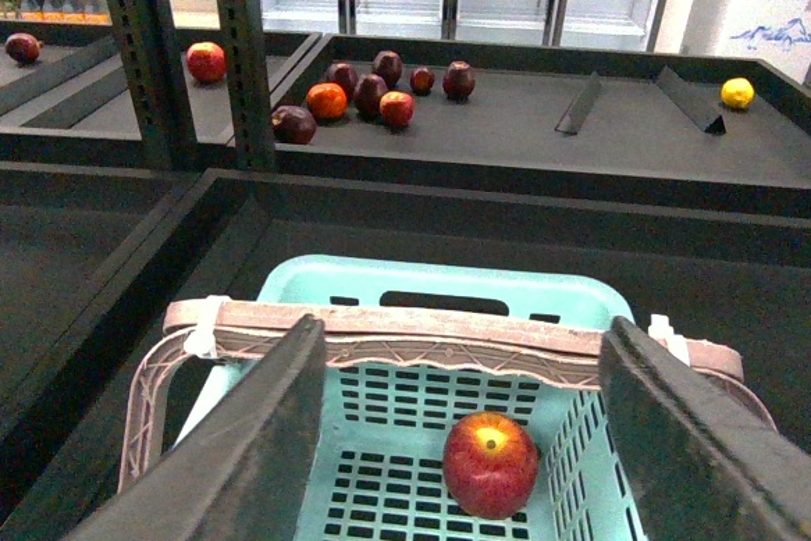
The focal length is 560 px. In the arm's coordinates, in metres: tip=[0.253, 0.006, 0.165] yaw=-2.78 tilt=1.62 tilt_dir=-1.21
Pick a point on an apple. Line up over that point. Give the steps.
Apple: pixel (490, 463)
Spot straight below the gripper: below the picture
Error right in the picture ≈ 0.067 m
Error up in the picture ≈ 0.219 m
Picture right, in the arm's axes = (cos(yaw), sin(yaw)) = (cos(-2.78), sin(-2.78)) = (-0.935, -0.354)
Picture up, in the arm's axes = (-sin(yaw), cos(yaw)) = (0.354, -0.935)
Move = error right × picture right + error up × picture up = 0.067 × (-0.935, -0.354) + 0.219 × (0.354, -0.935) = (0.015, -0.228) m
New position = tip + move = (0.253, 0.006) + (0.015, -0.228) = (0.268, -0.222) m
Length of the move = √(0.015² + (-0.228)²) = 0.228 m
Lined up before the move (within 0.02 m)? 0.228 ≥ 0.02, so no
